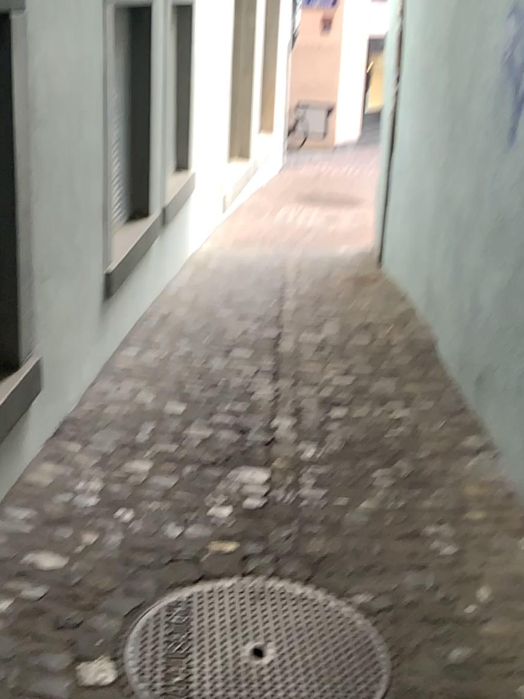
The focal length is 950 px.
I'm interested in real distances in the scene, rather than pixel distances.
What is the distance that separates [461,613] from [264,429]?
1379 mm

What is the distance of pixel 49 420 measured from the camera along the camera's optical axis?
3843 mm

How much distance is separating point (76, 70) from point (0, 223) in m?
0.92

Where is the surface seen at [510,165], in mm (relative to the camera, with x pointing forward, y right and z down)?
(3704, 980, -725)

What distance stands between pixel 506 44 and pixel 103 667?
2.79m

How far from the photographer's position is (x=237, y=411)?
164 inches

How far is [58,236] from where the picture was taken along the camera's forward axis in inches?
145

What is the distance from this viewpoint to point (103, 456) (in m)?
3.65

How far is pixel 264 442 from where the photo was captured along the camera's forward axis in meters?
3.85

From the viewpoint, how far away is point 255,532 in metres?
3.19

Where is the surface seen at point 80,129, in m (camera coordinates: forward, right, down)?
(3.80, -0.74, -0.89)

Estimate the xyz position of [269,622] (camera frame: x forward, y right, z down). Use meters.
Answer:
(2.69, 0.02, 0.74)

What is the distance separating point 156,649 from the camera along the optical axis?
251cm

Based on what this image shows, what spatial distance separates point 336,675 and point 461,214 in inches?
103

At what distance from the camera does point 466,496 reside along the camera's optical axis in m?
3.44

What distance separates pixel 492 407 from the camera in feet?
12.7
